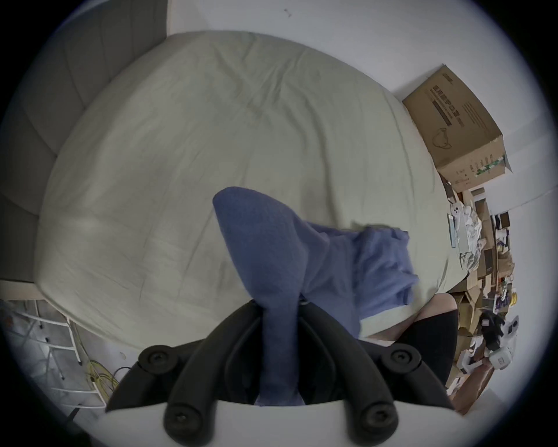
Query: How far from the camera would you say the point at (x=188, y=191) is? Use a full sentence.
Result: In camera coordinates, the point at (x=188, y=191) has a depth of 22.5 cm.
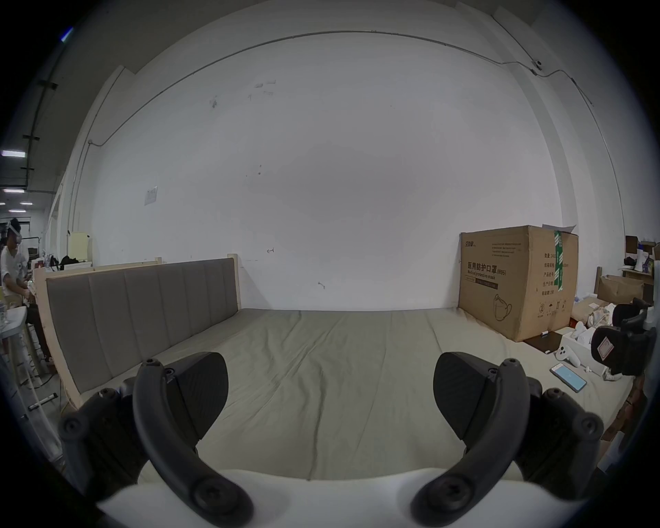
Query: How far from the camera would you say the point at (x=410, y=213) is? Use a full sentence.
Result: In camera coordinates, the point at (x=410, y=213) has a depth of 114.2 cm.
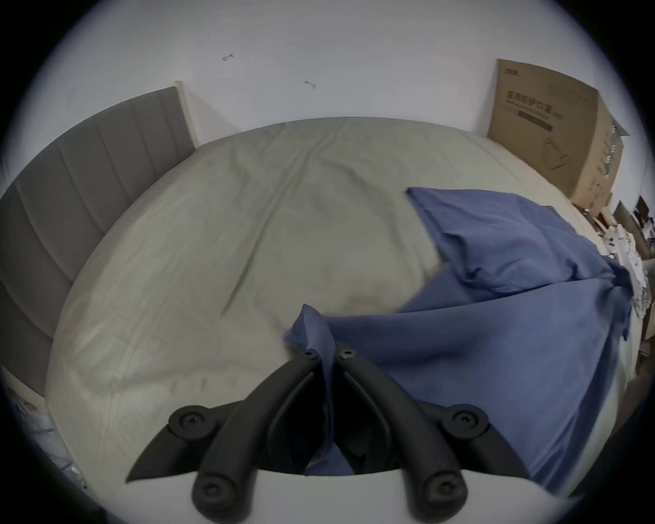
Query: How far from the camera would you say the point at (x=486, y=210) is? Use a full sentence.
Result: In camera coordinates, the point at (x=486, y=210) has a depth of 19.9 cm.
